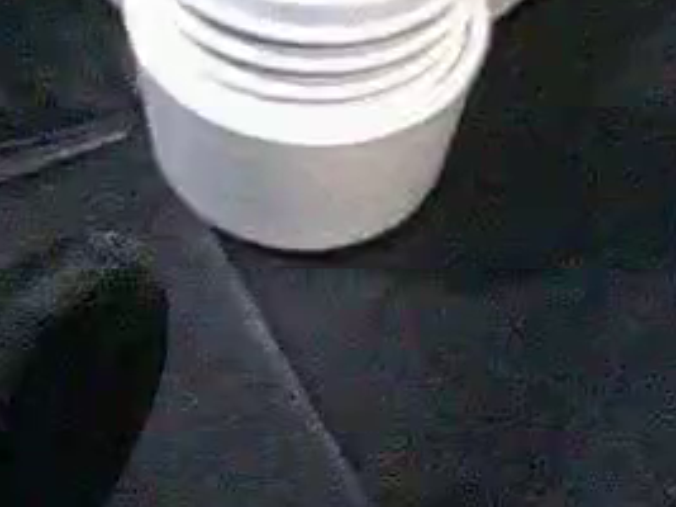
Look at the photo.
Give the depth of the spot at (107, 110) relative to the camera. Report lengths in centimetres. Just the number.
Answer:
20.7
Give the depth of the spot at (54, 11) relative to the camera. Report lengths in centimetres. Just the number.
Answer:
21.8
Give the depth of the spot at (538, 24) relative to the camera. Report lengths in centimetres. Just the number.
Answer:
23.2
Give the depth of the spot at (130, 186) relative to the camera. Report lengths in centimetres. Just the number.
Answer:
20.0
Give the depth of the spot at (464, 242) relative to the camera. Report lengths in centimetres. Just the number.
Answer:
20.2
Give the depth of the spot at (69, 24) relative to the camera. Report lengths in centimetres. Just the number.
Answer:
21.7
